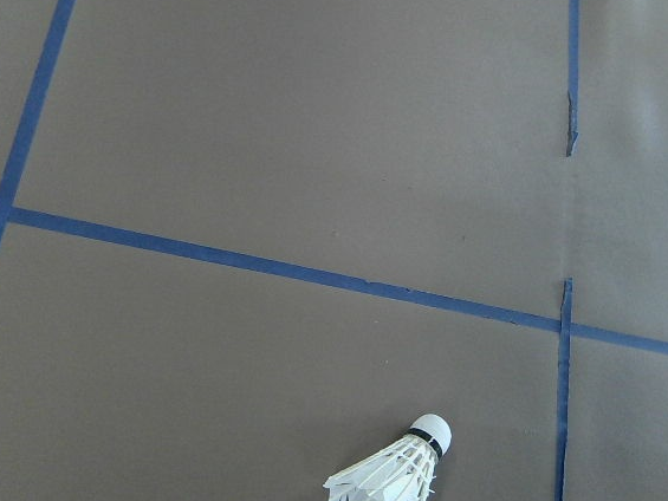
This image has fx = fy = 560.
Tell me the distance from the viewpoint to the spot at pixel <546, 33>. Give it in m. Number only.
0.492
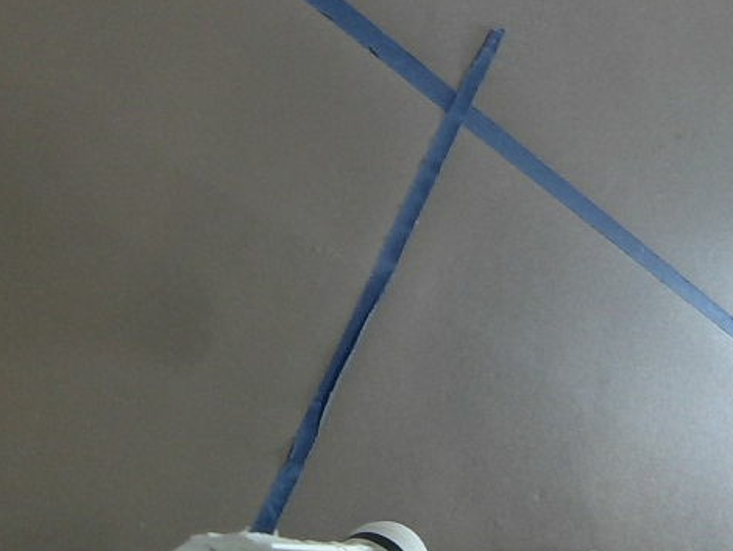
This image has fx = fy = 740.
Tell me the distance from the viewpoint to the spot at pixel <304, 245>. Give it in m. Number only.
0.282
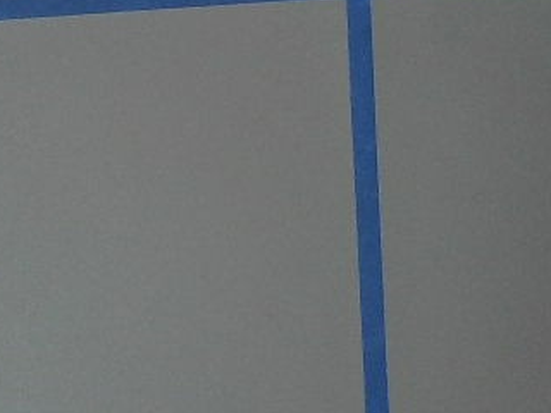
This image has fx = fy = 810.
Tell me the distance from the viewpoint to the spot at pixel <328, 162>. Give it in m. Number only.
0.358
